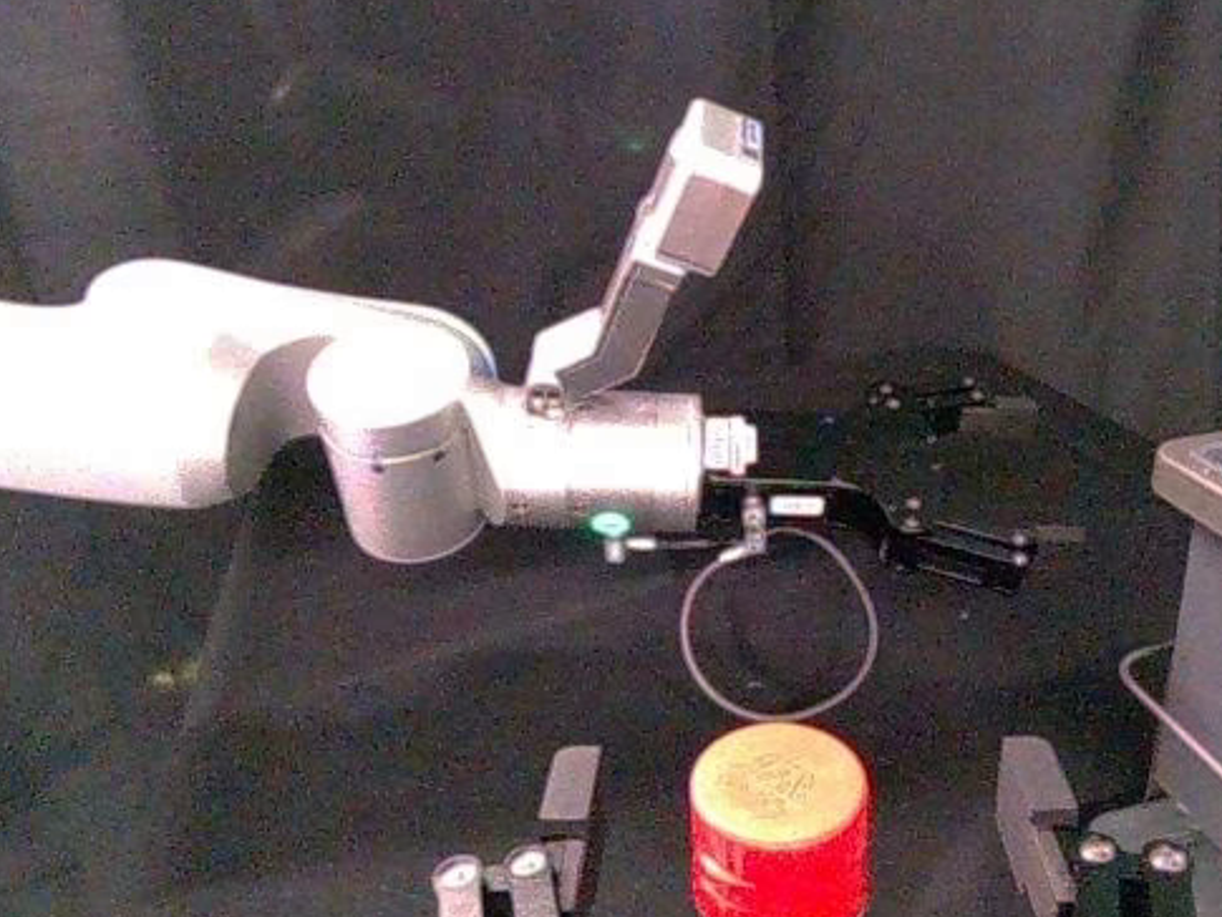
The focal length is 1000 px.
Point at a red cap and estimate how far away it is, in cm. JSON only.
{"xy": [777, 787], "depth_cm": 16.0}
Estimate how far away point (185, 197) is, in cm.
72.2
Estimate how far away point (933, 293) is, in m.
0.865
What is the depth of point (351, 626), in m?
0.496
